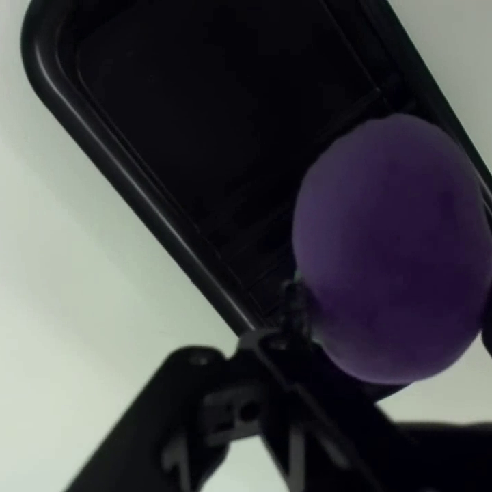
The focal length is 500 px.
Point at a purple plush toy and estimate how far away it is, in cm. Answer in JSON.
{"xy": [393, 239], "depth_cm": 15.0}
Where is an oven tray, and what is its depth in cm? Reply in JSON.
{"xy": [213, 103], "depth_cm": 24.2}
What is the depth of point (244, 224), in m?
0.25
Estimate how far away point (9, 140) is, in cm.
22.4
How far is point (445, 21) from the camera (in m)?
0.28
